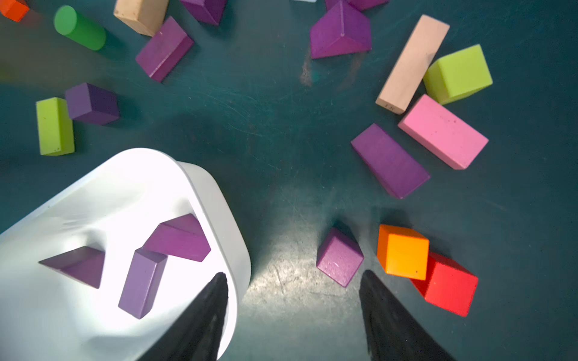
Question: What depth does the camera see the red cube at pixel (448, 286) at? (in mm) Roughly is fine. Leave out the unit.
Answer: 151

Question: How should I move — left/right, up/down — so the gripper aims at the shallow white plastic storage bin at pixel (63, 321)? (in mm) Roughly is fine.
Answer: left: 223, down: 125

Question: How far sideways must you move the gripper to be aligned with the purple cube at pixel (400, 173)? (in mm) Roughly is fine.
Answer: right: 91

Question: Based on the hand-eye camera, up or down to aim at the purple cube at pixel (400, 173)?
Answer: up

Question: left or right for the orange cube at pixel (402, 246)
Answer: right

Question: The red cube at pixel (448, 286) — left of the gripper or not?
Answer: No.

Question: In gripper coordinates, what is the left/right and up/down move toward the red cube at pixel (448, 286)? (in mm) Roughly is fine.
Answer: right: 118, down: 52

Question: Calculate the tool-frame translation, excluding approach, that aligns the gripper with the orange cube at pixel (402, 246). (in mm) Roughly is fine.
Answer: right: 87, down: 31

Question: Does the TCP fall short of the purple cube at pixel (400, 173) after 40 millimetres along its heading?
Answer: Yes.

